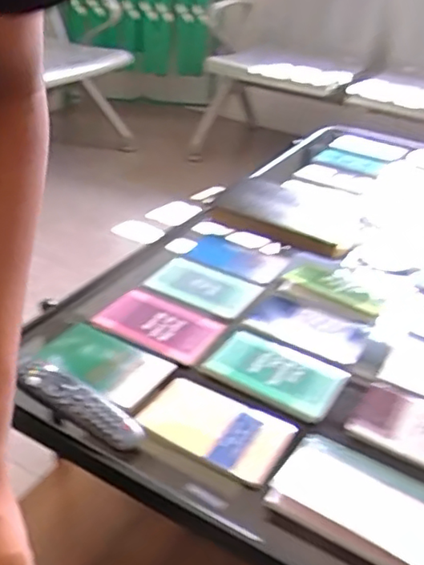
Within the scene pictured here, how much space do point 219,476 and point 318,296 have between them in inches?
13.25

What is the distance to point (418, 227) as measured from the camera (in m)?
1.229

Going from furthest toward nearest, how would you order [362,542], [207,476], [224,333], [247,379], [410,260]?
1. [410,260]
2. [224,333]
3. [247,379]
4. [207,476]
5. [362,542]

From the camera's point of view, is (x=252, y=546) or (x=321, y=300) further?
(x=321, y=300)

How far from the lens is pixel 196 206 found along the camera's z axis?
1.890 meters

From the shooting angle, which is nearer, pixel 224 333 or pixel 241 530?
pixel 241 530

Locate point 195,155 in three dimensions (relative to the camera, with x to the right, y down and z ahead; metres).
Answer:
(-0.064, -0.479, 2.336)

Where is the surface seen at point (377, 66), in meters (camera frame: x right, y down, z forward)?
(0.623, -0.813, 2.331)

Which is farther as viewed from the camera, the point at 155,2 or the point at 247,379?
the point at 155,2

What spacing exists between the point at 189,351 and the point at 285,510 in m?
0.237

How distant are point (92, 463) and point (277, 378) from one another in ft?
0.763

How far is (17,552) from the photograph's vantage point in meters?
0.364

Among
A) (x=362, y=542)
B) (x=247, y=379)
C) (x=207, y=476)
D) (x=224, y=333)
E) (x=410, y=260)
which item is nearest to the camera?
(x=362, y=542)

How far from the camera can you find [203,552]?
0.982 m

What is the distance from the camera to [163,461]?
23.92 inches

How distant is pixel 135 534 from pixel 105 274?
86.9 centimetres

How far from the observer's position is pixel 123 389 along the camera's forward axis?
0.731 metres

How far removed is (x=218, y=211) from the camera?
1.026 meters

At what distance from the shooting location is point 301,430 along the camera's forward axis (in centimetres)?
64.6

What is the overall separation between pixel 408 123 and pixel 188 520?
1615 millimetres

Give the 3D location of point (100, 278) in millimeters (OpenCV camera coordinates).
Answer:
(-305, -10, 1682)

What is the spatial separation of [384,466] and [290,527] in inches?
4.54

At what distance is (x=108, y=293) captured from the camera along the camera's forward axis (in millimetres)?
1517
